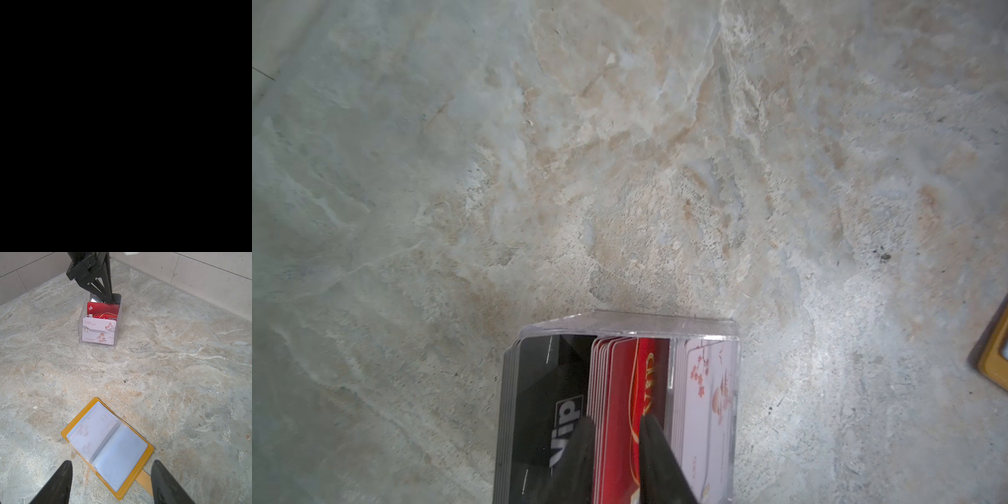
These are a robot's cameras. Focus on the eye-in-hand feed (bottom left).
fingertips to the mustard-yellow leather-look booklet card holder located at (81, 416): 22.1cm
